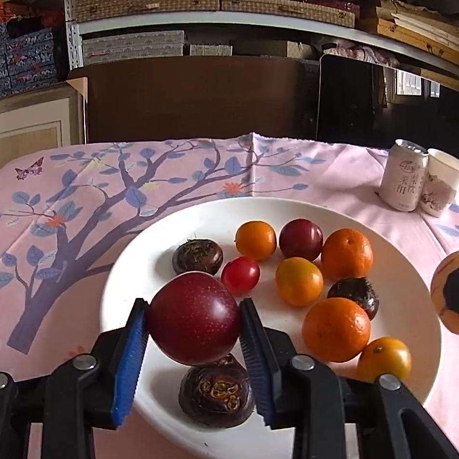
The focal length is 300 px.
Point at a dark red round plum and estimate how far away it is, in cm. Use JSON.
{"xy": [194, 318], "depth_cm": 10.3}
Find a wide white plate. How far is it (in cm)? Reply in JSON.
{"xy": [268, 448], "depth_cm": 12.2}
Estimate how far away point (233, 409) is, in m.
0.133
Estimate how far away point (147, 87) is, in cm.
97.2
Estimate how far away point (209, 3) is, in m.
0.801
